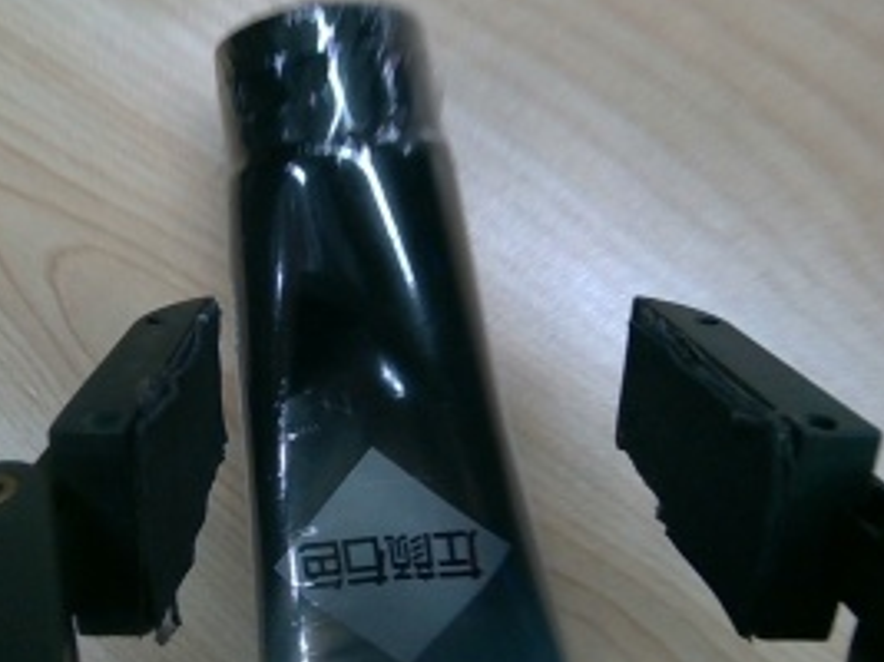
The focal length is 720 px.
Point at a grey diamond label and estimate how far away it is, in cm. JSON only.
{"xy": [392, 557], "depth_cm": 10.9}
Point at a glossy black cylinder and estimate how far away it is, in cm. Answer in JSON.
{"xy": [405, 620], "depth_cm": 10.8}
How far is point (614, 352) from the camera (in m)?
0.142
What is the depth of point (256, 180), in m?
0.113
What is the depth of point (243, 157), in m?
0.115
